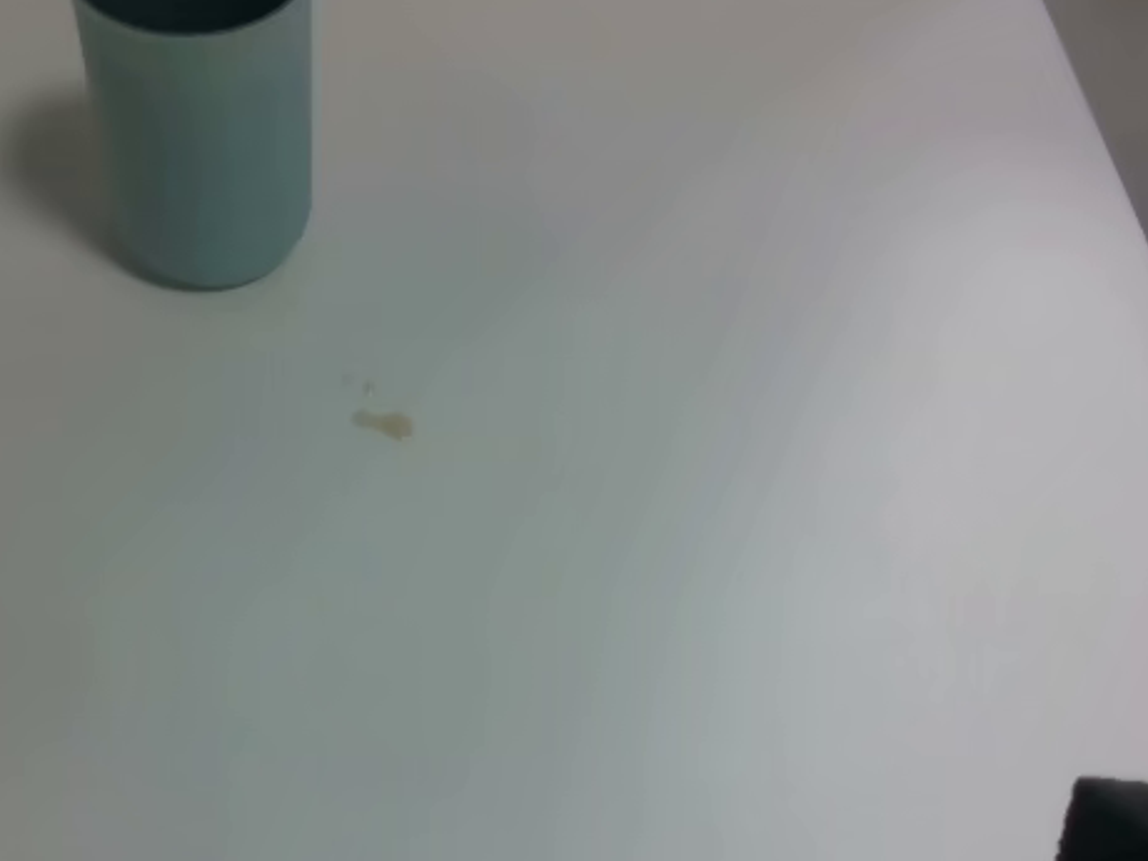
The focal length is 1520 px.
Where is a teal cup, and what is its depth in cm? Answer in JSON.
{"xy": [190, 111], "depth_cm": 42.9}
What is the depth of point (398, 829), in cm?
38.0
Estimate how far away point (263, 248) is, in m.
0.48
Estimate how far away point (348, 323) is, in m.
0.49
